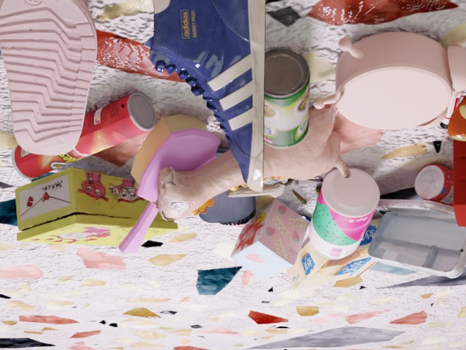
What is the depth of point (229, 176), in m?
0.873
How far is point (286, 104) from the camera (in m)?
0.761
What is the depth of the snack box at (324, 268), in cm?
126.2
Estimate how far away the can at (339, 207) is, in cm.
106.8
